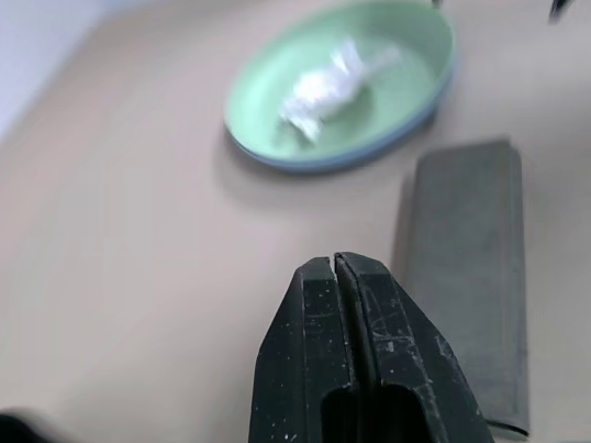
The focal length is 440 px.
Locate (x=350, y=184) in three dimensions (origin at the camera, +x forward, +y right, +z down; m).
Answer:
(0.309, 0.039, -0.027)

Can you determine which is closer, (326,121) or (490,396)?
(490,396)

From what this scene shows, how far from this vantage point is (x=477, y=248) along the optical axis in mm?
224

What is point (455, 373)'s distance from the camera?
0.208ft

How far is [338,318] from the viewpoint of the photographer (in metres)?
0.072

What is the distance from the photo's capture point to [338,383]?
61mm

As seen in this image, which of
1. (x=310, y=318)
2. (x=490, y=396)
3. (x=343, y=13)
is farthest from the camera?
(x=343, y=13)

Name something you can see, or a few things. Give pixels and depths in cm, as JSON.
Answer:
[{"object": "crumpled tissue", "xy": [325, 90], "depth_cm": 35.4}]

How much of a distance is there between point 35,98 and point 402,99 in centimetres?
54.4

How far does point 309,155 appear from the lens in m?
0.310

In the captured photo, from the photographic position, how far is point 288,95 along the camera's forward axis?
14.65 inches

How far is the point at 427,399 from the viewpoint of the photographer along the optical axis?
0.195 feet

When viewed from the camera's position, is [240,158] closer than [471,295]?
No

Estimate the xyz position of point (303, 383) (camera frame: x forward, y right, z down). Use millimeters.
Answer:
(62, 1, 23)

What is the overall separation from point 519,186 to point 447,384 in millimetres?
213

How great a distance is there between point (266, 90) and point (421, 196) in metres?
0.193

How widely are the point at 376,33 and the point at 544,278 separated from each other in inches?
9.97

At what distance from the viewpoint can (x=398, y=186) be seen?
29.3 centimetres
